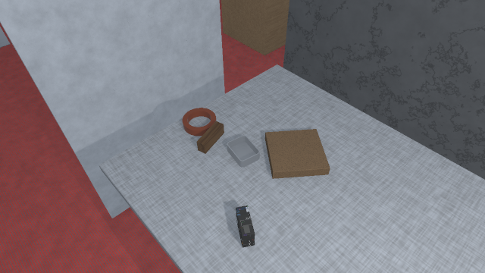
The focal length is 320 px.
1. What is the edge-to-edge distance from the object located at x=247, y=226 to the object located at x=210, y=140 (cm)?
23.7
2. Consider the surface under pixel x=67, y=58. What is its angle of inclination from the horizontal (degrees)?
90
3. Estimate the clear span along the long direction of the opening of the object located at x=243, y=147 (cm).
8.1
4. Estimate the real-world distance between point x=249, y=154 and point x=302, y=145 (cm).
15.6
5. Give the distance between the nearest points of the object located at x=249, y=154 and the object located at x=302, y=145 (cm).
2.6
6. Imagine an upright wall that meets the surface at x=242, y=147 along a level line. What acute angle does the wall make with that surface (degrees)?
89
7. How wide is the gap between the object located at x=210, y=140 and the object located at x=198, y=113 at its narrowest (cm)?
0.9
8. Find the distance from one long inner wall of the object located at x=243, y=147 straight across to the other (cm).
6.2
